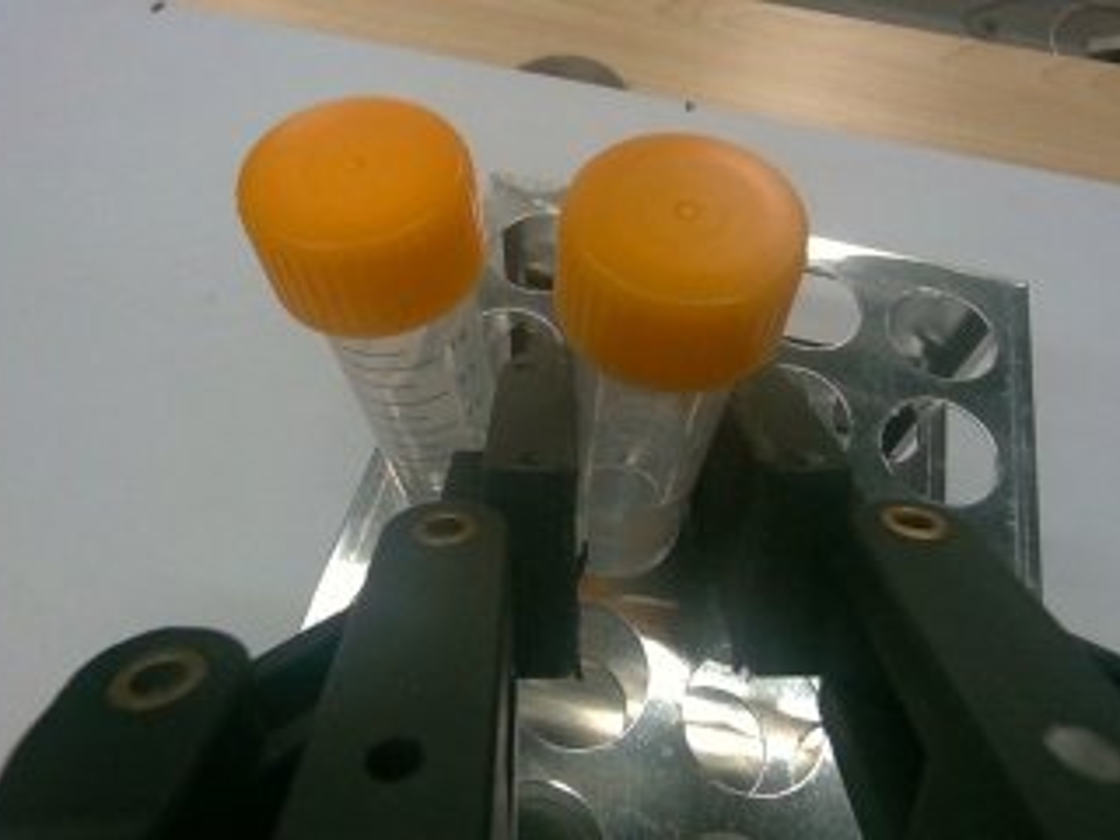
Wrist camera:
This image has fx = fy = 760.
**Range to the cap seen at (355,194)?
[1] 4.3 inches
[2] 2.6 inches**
2

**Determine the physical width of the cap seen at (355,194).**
0.8 inches

